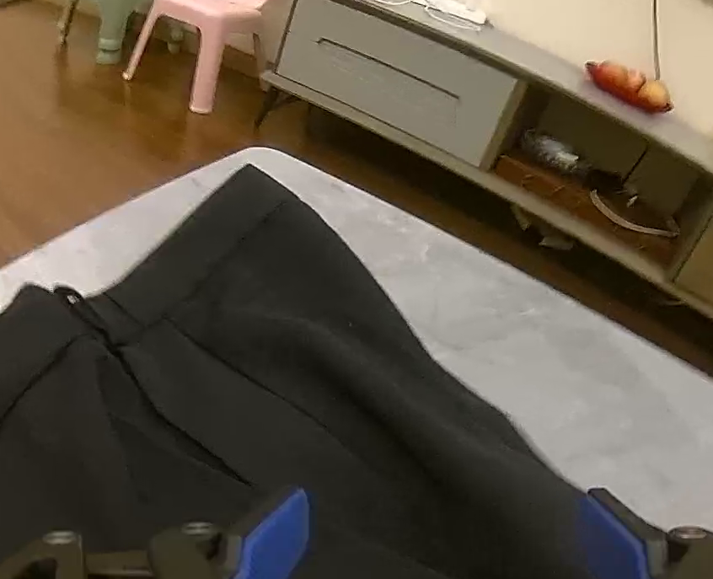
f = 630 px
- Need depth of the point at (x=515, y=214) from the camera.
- roughly 1.66 m
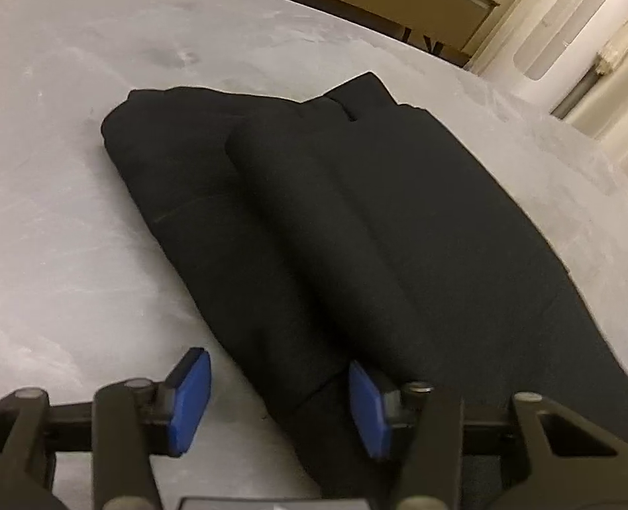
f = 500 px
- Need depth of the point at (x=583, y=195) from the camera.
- roughly 0.50 m
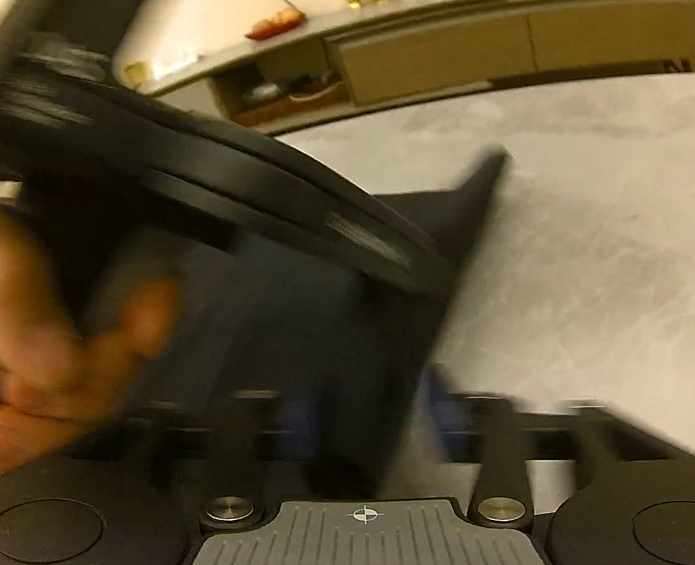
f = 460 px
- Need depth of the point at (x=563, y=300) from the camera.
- roughly 0.22 m
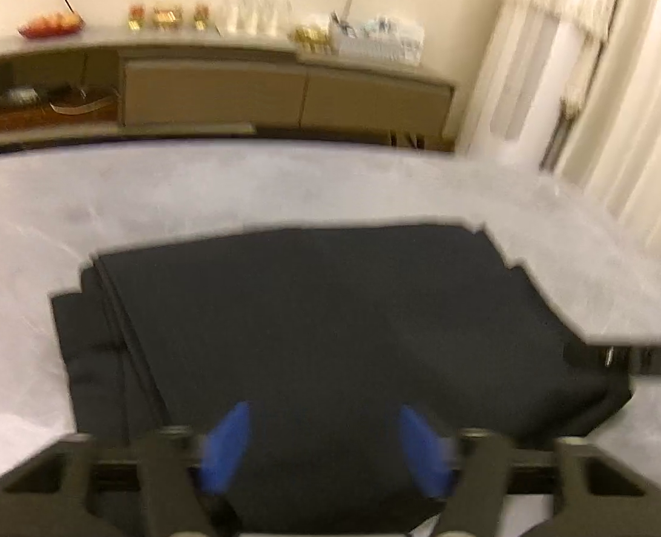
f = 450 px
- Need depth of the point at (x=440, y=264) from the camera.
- roughly 0.32 m
